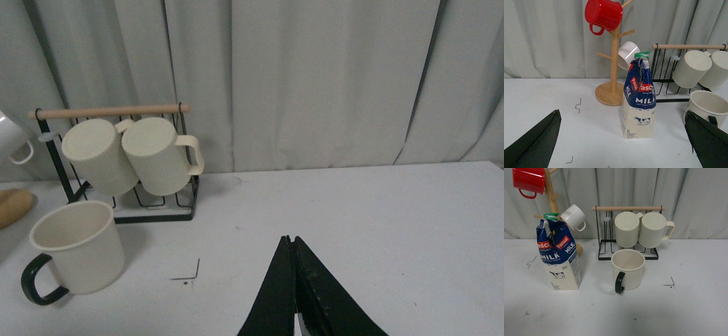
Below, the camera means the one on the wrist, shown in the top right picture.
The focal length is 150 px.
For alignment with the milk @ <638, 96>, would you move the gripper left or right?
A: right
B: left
A: right

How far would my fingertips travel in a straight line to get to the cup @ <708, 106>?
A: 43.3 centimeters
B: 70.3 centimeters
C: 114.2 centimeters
A: 43.3 centimeters

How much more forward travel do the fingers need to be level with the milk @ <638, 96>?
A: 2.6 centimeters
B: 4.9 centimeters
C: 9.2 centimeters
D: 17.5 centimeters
D: 17.5 centimeters

